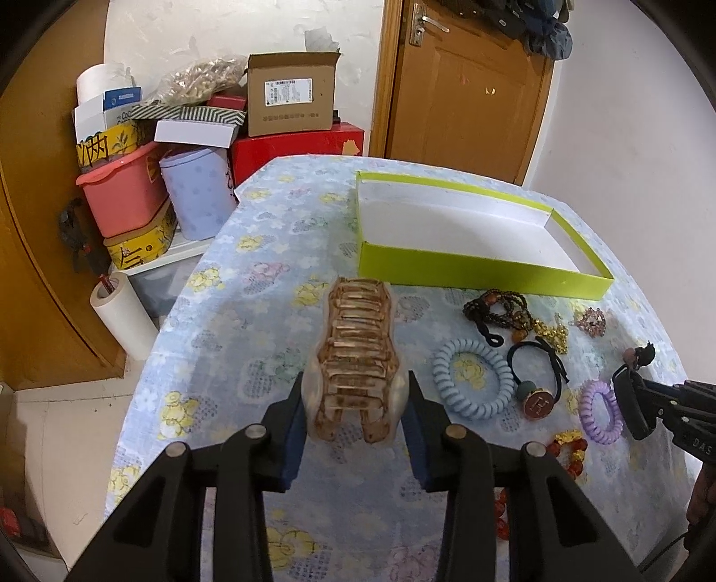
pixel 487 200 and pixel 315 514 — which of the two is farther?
pixel 487 200

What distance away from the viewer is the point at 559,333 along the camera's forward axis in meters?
0.177

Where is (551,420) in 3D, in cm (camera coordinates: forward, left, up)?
(13.0, -12.4, -7.1)

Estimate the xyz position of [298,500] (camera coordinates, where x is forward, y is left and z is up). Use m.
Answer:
(0.100, 0.025, -0.087)

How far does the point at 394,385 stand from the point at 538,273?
179 millimetres

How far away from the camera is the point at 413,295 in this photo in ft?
0.643

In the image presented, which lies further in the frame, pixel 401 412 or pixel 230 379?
pixel 230 379

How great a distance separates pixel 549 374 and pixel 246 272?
0.773ft

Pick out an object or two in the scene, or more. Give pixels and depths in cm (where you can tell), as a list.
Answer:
- pink tub (122,192)
- shallow lime-green box (474,268): 18.8 cm
- lilac tin (196,192): 58.0 cm
- red box (295,149): 68.1 cm
- charm (539,405): 12.8 cm
- blue coil tie (471,378)

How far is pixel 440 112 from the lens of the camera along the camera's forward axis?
2.705ft

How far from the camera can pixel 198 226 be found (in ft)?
2.135

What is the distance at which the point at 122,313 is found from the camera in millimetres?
534

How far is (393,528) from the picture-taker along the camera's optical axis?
0.093 metres

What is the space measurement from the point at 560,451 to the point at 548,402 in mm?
32

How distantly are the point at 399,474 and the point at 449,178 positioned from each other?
42.0cm

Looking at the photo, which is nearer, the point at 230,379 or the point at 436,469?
the point at 436,469

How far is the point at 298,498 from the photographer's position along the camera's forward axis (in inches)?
3.97

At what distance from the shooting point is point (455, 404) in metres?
0.137
